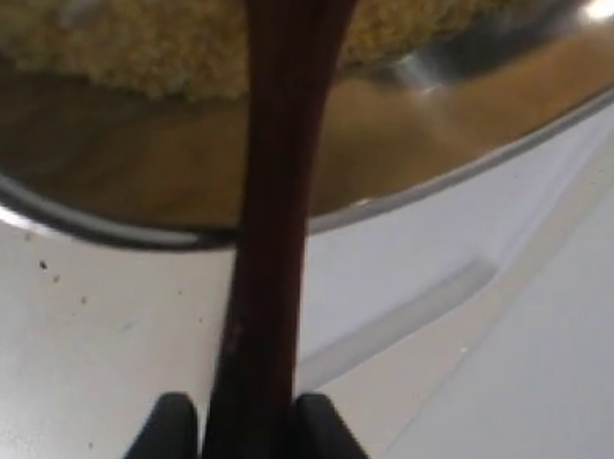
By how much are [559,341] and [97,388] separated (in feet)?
1.314

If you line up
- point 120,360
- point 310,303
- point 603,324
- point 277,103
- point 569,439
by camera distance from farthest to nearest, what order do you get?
point 569,439, point 603,324, point 310,303, point 120,360, point 277,103

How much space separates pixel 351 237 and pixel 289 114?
0.192 metres

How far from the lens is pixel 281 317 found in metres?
0.105

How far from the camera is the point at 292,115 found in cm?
10.3

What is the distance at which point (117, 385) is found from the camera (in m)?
0.263

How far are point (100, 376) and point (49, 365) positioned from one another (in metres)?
0.028

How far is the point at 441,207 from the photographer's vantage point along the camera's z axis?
0.330 meters

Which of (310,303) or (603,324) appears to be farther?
(603,324)

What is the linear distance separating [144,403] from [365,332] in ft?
0.468

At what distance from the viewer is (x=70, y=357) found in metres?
0.227

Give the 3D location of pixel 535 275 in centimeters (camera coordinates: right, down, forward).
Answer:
(15.9, 3.2, 56.1)

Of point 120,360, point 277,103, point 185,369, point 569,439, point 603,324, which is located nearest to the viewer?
point 277,103

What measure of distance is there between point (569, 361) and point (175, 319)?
391 millimetres

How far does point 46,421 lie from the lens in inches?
9.80

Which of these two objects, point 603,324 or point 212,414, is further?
point 603,324

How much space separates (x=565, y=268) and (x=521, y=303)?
0.052 m

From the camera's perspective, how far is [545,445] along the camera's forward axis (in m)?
0.609

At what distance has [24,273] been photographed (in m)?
0.182

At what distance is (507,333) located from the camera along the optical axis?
603 millimetres

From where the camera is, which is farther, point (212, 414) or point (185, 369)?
point (185, 369)

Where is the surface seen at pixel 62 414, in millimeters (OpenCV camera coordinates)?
(-81, 61, 252)

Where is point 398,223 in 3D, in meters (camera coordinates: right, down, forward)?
(0.036, -0.002, 0.314)
